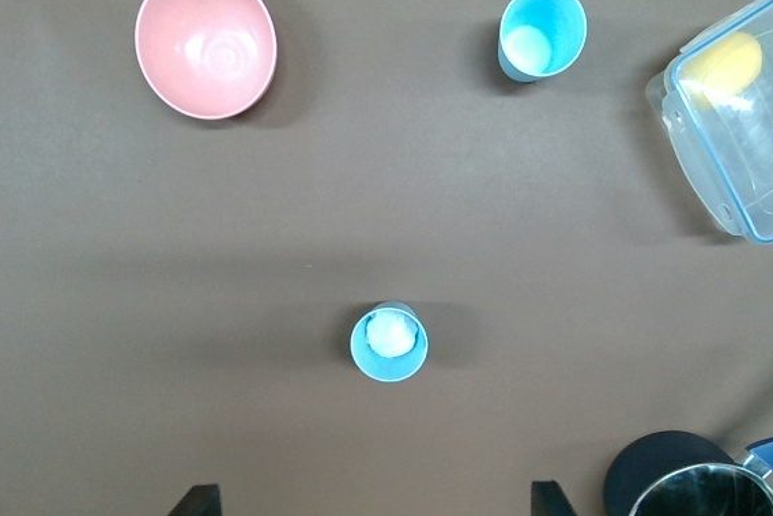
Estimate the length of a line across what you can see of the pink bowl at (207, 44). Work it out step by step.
True span: about 13.4 cm
Opposite edges: (135, 44), (276, 44)
Span in pixels = 276 - 135 = 141 px
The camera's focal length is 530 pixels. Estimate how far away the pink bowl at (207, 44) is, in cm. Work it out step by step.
Depth = focal length * true span / span in pixels = 530 * 13.4 / 141 = 50.4 cm
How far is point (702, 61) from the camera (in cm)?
48.3
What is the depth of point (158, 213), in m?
0.578
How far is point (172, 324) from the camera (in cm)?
60.5
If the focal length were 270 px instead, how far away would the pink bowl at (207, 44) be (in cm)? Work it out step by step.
Depth = focal length * true span / span in pixels = 270 * 13.4 / 141 = 25.7 cm
